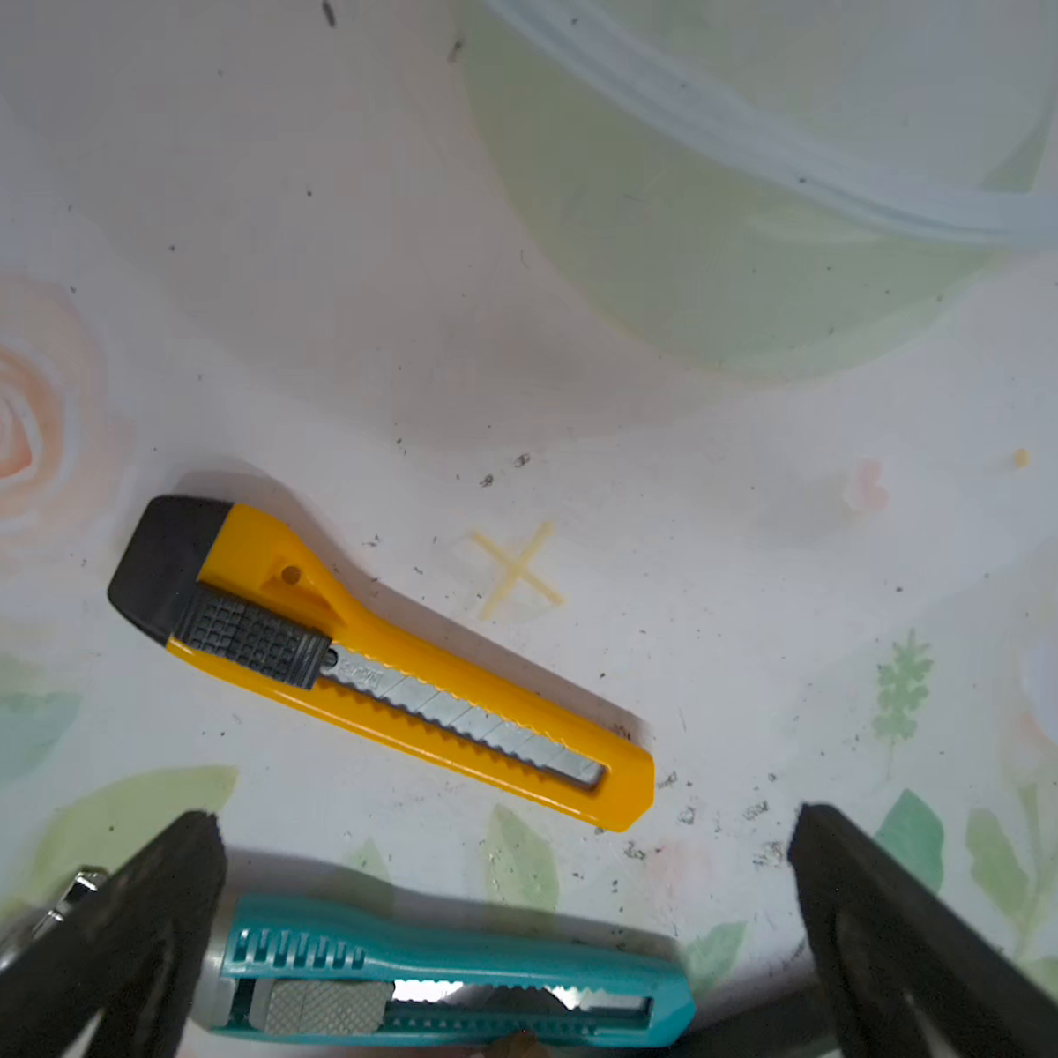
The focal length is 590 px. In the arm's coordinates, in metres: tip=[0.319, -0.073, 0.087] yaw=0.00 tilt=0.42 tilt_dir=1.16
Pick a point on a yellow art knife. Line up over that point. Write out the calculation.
Yellow art knife: at (408, 680)
Where the gripper would land: (471, 687)
Offset right in the image: about -0.017 m
Offset up in the image: about 0.003 m
Image right, in the arm's axes = (cos(yaw), sin(yaw)) = (cos(0.00), sin(0.00)) = (1.000, 0.000)
Image up, in the arm's axes = (-sin(yaw), cos(yaw)) = (0.000, 1.000)
Move = offset right * image right + offset up * image up = -0.017 * (1.000, 0.000) + 0.003 * (0.000, 1.000) = (-0.017, 0.003) m
Target = tip + move = (0.319, -0.073) + (-0.017, 0.003) = (0.302, -0.070) m
Length of the move = sqrt((-0.017)^2 + 0.003^2) = 0.017 m
Already lined up (within 0.02 m)? 0.017 < 0.02, so yes
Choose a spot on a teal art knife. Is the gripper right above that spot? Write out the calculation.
Teal art knife: at (447, 970)
Where the gripper would land: (471, 687)
Offset right in the image: about -0.008 m
Offset up in the image: about -0.073 m
Image right, in the arm's axes = (cos(yaw), sin(yaw)) = (cos(0.00), sin(0.00)) = (1.000, 0.000)
Image up, in the arm's axes = (-sin(yaw), cos(yaw)) = (0.000, 1.000)
Move = offset right * image right + offset up * image up = -0.008 * (1.000, 0.000) + (-0.073) * (0.000, 1.000) = (-0.008, -0.073) m
Target = tip + move = (0.319, -0.073) + (-0.008, -0.073) = (0.311, -0.146) m
Length of the move = sqrt((-0.008)^2 + (-0.073)^2) = 0.073 m
Lined up (within 0.02 m)? 0.073 >= 0.02, so no
